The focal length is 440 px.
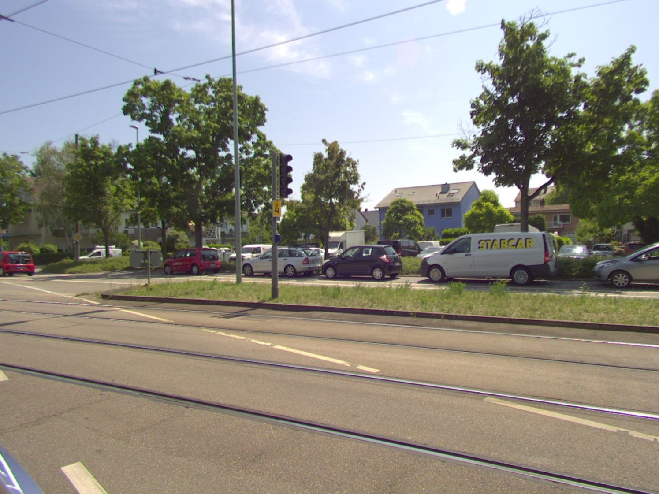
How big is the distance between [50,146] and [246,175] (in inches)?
1218

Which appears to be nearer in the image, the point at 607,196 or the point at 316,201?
the point at 316,201

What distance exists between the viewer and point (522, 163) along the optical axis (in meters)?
17.3

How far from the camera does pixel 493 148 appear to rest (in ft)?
56.5

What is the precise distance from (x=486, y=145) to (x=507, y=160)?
1.67m

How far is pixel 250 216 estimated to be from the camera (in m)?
31.3

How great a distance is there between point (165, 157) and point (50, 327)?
858 inches

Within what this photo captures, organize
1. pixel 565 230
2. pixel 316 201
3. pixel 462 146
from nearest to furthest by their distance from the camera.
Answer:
pixel 462 146
pixel 316 201
pixel 565 230

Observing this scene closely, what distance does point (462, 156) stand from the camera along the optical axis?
62.7 feet

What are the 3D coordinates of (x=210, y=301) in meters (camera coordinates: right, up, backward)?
(-3.02, -1.33, -11.34)

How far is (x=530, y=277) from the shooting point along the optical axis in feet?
50.2

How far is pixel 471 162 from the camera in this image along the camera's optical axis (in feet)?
60.1

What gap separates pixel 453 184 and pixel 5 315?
59.2 m

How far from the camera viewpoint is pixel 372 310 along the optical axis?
30.2 feet

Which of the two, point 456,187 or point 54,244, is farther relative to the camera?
point 456,187

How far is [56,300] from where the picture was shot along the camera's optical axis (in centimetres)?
1350

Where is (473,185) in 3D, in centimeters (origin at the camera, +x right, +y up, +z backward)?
(2053, 855, -6164)

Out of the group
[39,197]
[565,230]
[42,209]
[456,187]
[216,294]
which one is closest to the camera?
[216,294]

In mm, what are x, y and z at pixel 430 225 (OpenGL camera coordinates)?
(13764, 2832, -59123)

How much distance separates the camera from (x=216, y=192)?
98.7 ft

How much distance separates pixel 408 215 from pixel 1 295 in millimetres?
37195

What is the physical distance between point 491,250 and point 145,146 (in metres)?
20.0

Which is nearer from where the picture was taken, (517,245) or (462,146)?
(517,245)
